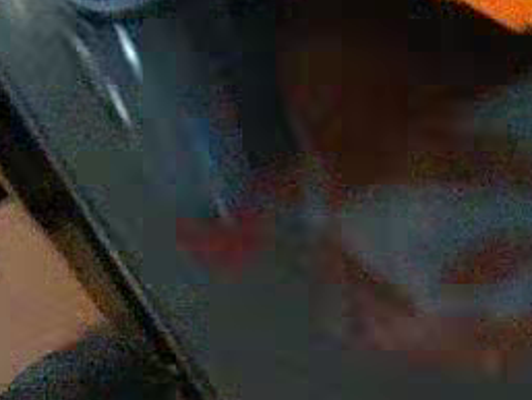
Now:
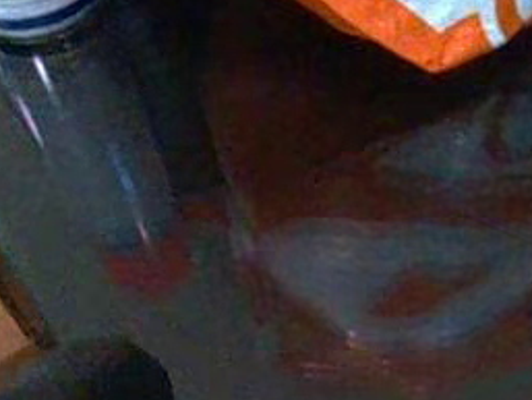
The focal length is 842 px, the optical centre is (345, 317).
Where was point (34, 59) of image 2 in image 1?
[118, 30]
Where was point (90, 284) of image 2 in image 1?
[177, 247]
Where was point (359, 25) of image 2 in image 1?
out of view
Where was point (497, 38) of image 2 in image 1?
out of view
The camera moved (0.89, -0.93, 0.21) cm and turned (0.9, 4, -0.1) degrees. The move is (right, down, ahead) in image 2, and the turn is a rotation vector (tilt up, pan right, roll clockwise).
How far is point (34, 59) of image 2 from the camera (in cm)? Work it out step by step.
Same point in image 1: (118, 30)
Lens distortion: small
With the camera's turn undone = (118, 30) rotated by (-0.9, -4, 0.1) degrees = (56, 38)
Shift in x = 56 - 34 = 22 px
Pixels from centre = 56 - 345 = -289 px
Depth = (focal length * move right - pixels from centre * move ahead) / shift = (842 * 0.89 - (-289) * 0.21) / 22 = (749.38 - (-60.69)) / 22 = 810.07 / 22 = 36.8 cm
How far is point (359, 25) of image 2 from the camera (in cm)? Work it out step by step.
Same point in image 1: out of view, so can't triangulate
Depth by eye ≈ 30.6 cm
